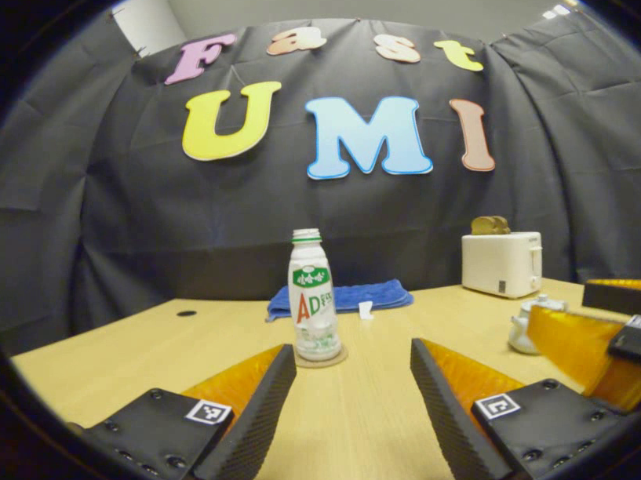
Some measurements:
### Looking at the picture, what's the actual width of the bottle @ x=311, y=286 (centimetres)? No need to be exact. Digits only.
6

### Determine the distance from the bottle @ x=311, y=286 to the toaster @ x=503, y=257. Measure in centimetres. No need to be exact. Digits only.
44

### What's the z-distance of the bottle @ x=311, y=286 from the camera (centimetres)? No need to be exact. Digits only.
33

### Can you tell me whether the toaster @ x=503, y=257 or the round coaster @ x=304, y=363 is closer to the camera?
round coaster

